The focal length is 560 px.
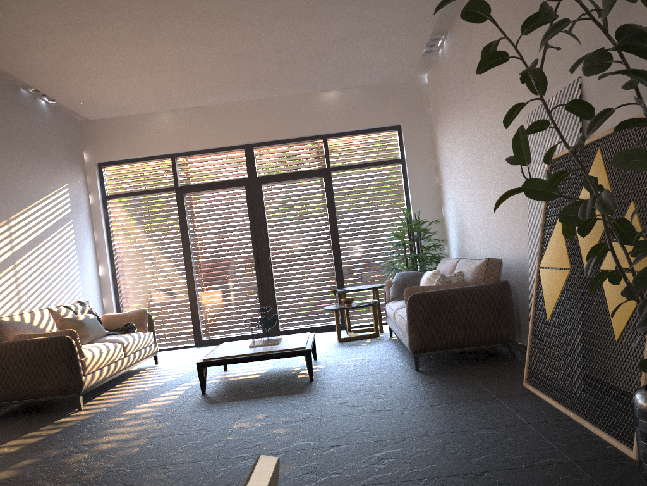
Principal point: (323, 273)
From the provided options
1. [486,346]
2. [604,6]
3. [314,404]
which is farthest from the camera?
[486,346]

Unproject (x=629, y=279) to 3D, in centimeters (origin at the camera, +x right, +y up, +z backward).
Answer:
(150, -3, -275)

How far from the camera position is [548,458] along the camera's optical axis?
105 inches

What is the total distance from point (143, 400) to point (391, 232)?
4595mm

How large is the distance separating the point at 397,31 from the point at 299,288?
12.7 ft

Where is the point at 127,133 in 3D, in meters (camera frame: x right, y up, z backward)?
(-2.89, 2.07, -8.24)

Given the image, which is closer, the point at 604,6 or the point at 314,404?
the point at 604,6

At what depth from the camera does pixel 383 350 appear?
6188 millimetres

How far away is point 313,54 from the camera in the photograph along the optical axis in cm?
641

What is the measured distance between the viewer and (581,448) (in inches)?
108

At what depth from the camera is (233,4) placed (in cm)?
498

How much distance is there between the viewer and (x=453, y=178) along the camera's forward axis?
286 inches

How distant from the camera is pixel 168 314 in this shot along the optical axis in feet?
27.8

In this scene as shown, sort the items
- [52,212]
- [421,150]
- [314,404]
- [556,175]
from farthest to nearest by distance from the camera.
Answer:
1. [421,150]
2. [52,212]
3. [314,404]
4. [556,175]

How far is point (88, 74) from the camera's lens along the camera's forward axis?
6.21 m

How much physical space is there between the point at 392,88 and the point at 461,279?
397 cm

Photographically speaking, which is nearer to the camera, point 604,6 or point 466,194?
point 604,6

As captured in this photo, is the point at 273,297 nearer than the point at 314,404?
No

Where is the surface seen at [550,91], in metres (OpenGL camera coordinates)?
(1.61, 1.29, -3.98)

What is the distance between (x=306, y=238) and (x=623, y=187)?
5600 mm

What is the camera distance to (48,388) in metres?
4.93

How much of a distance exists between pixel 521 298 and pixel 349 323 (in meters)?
2.93

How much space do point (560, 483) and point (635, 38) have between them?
5.79ft
